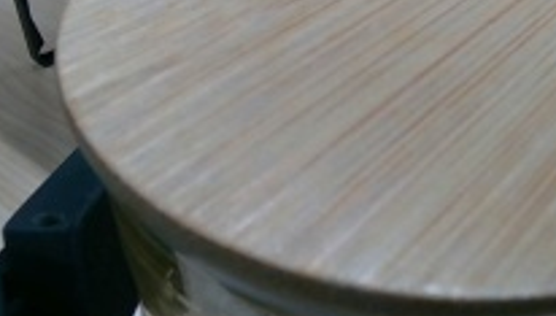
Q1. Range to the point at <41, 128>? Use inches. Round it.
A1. Around 15 inches.

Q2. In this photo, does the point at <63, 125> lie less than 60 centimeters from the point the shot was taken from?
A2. Yes.

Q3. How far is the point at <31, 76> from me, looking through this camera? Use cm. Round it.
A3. Around 43 centimeters.

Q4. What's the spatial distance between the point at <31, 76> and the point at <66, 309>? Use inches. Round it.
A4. Around 16 inches.

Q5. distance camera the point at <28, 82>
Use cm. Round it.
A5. Around 43 centimeters.

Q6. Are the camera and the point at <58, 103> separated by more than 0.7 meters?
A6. No.

